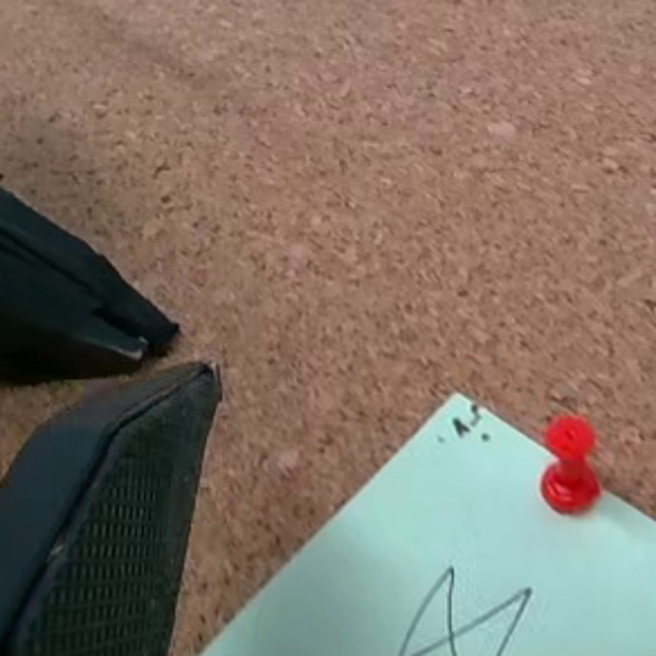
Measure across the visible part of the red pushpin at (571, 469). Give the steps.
Physical size ≈ 1.4 cm
Opposite edges: (571, 414), (571, 513)
Size in pixels = 513 − 414 = 99 px
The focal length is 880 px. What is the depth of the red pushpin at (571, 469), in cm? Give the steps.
Depth = focal length × physical size ÷ size in pixels = 880 × 1.4 ÷ 99 = 12.4 cm
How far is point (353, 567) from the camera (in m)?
0.119
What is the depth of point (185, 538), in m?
0.094
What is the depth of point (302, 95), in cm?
19.4
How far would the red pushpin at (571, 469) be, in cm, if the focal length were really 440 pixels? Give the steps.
Depth = focal length × physical size ÷ size in pixels = 440 × 1.4 ÷ 99 = 6.2 cm
